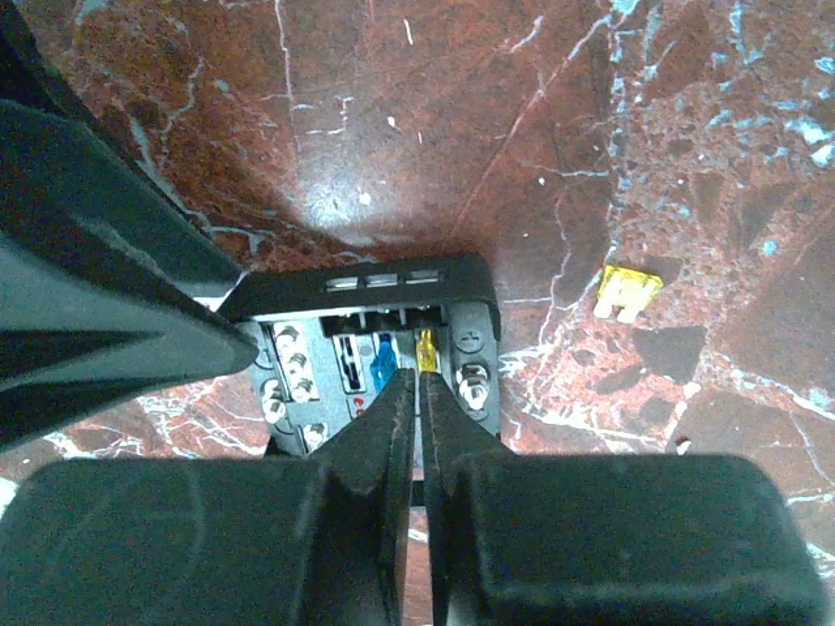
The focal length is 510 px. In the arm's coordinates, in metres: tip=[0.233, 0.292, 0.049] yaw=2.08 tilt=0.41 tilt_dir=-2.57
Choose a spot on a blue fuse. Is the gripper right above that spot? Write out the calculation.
Blue fuse: at (384, 365)
Going straight down, the gripper lands at: (403, 359)
Error right in the image: about -0.005 m
Error up in the image: about -0.001 m
Image right, in the arm's axes = (cos(yaw), sin(yaw)) = (cos(2.08), sin(2.08)) = (-0.487, 0.873)
Image up, in the arm's axes = (-sin(yaw), cos(yaw)) = (-0.873, -0.487)
Move = error right * image right + error up * image up = -0.005 * (-0.487, 0.873) + (-0.001) * (-0.873, -0.487) = (0.003, -0.004) m
Target = tip + move = (0.233, 0.292) + (0.003, -0.004) = (0.236, 0.288) m
Length of the move = sqrt(0.003^2 + (-0.004)^2) = 0.005 m
Lined up (within 0.02 m)? 0.005 < 0.02, so yes
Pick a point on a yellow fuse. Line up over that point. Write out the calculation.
Yellow fuse: at (628, 290)
Going straight down, the gripper lands at: (403, 359)
Error right in the image: about 0.074 m
Error up in the image: about 0.014 m
Image right, in the arm's axes = (cos(yaw), sin(yaw)) = (cos(2.08), sin(2.08)) = (-0.487, 0.873)
Image up, in the arm's axes = (-sin(yaw), cos(yaw)) = (-0.873, -0.487)
Move = error right * image right + error up * image up = 0.074 * (-0.487, 0.873) + 0.014 * (-0.873, -0.487) = (-0.048, 0.058) m
Target = tip + move = (0.233, 0.292) + (-0.048, 0.058) = (0.185, 0.350) m
Length of the move = sqrt((-0.048)^2 + 0.058^2) = 0.075 m
Lined up before the move (within 0.02 m)? 0.075 >= 0.02, so no
